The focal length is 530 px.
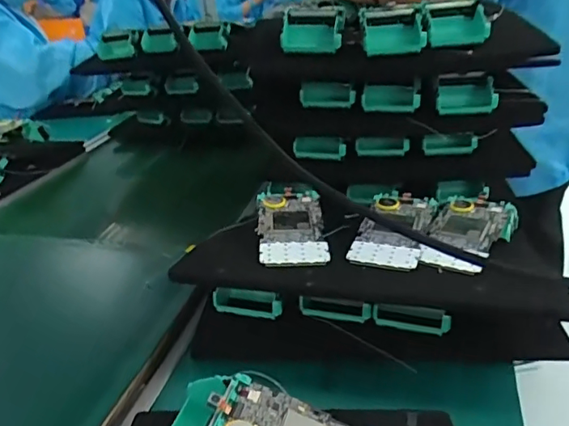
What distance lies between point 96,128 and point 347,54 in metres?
0.864

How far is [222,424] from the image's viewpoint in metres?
0.354

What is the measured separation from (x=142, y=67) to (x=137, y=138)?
0.548ft

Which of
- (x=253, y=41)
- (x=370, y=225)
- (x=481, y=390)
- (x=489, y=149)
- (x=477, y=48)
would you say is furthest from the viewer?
(x=253, y=41)

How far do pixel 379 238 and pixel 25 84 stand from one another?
3.983ft

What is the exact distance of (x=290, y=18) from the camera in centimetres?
64.1

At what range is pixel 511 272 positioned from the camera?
0.478 meters

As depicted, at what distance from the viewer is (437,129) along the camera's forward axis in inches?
26.03

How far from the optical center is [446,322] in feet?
1.543

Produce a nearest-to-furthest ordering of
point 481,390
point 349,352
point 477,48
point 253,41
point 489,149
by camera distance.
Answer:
point 481,390 < point 349,352 < point 477,48 < point 489,149 < point 253,41

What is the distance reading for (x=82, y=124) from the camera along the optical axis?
134.6 centimetres

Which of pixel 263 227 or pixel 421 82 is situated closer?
pixel 263 227

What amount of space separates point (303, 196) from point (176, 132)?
2.018 ft

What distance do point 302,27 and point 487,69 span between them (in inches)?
8.93

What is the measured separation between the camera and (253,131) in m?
0.973

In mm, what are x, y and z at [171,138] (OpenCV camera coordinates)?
(-243, -161, 1155)

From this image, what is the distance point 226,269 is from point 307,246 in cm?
8.5

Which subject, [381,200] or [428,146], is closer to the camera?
[381,200]

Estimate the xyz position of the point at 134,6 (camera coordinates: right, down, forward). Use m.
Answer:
(-0.574, -0.795, 2.059)

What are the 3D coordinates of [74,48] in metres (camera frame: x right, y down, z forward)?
(-0.547, -0.430, 1.407)

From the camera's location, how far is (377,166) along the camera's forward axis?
0.709 meters

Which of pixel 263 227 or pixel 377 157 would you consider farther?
pixel 377 157

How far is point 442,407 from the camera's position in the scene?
16.47 inches
